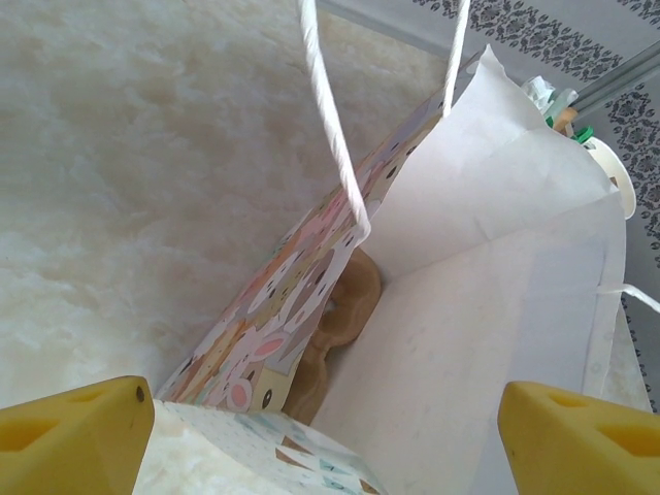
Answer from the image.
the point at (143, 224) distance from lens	36.2 cm.
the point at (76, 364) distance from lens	30.8 cm.
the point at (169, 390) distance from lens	28.6 cm.
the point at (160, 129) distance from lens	39.6 cm.
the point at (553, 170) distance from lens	24.1 cm.
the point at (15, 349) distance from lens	29.4 cm.
